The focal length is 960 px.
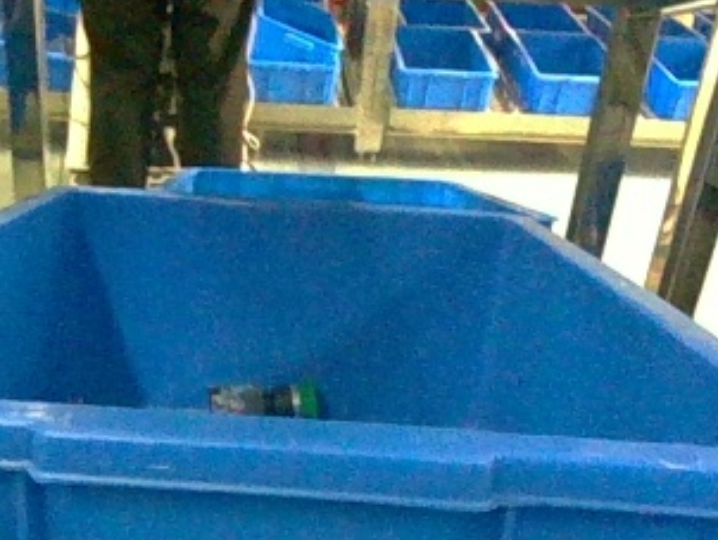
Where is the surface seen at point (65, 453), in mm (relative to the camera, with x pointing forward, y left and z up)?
(238, 77, -48)

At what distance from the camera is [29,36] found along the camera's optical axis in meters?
1.03

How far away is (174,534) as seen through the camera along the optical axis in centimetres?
25.9

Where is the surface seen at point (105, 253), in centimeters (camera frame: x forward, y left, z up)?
(71.0, 19.3, 1.2)

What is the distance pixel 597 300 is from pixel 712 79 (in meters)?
0.65

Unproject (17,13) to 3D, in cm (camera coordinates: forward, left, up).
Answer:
(101.3, 36.3, 27.1)

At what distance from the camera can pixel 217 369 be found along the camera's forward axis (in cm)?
72.9

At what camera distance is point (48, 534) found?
0.26 m

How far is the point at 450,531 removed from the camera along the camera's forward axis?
262 millimetres

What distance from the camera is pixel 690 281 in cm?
113.7

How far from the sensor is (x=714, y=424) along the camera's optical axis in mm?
359

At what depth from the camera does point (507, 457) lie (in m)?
0.25

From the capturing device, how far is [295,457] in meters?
0.24
